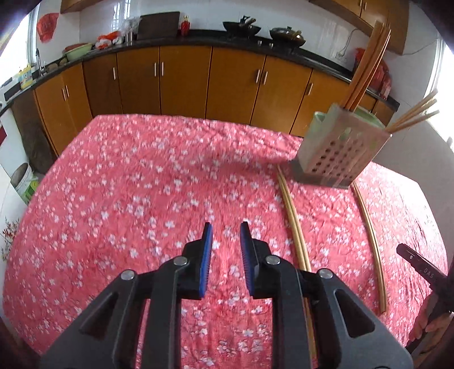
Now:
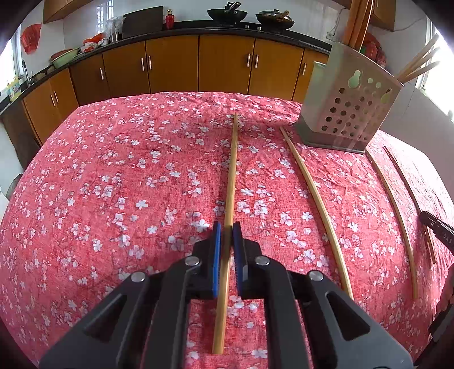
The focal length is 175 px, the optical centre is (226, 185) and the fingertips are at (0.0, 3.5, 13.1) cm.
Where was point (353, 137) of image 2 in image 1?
[339, 176]
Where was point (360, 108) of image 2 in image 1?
[347, 155]
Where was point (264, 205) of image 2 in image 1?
[259, 231]
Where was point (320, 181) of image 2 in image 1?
[303, 215]
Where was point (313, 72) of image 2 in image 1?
[312, 122]
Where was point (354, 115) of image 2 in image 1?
[341, 161]
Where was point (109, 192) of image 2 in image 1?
[141, 212]
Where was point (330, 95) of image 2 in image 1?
[322, 147]
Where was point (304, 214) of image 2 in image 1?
[287, 240]
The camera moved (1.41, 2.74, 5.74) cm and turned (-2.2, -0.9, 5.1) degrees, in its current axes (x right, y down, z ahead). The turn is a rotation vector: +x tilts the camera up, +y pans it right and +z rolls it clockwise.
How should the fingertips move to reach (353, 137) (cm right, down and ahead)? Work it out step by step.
Same point in image 1: (339, 176)
Lens distortion: too large to triangulate
Estimated depth ≈ 19.7 cm
Right of the camera ≈ 18.5 cm
Down from the camera ≈ -7.0 cm
Offset = (right, down, depth) - fingertips = (18.5, -7.0, 19.7) - (0.0, 3.5, 13.1) = (18.5, -10.5, 6.6) cm
Would closing now pinch that exact spot? no
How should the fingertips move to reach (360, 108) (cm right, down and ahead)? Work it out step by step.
Same point in image 1: (347, 155)
Lens distortion: too large to triangulate
Estimated depth ≈ 15.7 cm
Right of the camera ≈ 17.0 cm
Down from the camera ≈ -9.8 cm
Offset = (right, down, depth) - fingertips = (17.0, -9.8, 15.7) - (0.0, 3.5, 13.1) = (17.0, -13.3, 2.6) cm
Would closing now pinch that exact spot? no
